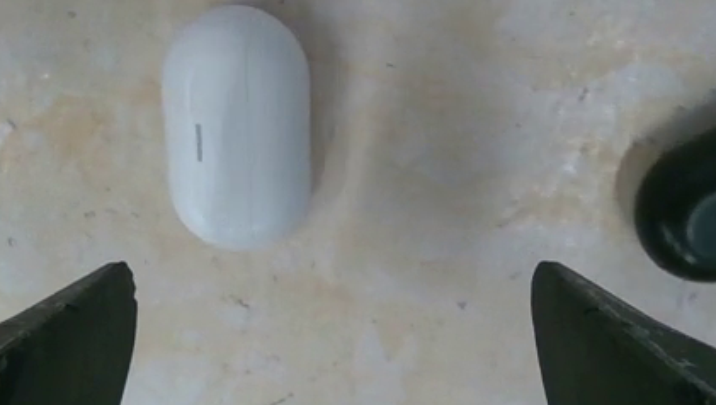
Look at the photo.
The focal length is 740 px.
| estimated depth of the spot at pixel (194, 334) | 0.240 m. |
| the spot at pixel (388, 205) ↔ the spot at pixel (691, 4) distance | 0.099 m. |
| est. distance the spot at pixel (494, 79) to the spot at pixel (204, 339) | 0.123 m. |
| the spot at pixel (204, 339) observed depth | 0.240 m. |
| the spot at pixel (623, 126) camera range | 0.206 m. |
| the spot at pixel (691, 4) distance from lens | 0.194 m. |
